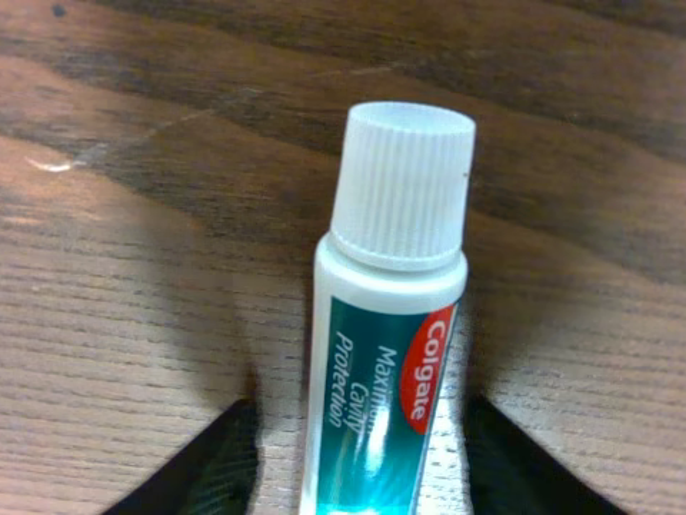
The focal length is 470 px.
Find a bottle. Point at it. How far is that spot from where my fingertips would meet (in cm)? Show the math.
Where the fingertips would meet: at (346, 422), depth ~ 9.5 cm
Bottle: at (390, 258), depth ~ 5.8 cm
Ahead = object depth - fingertip depth = 5.8 - 9.5 = -3.7 cm
Right of the fingertips ~ 0.6 cm
Down from the fingertips ~ -3.4 cm
Total distance = sqrt(ahead**2 + right**2 + down**2) = sqrt((-3.7)**2 + 0.6**2 + (-3.4)**2) = 5.1 cm
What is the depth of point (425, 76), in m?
0.07
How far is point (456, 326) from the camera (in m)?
0.09
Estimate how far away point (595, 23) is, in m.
0.07
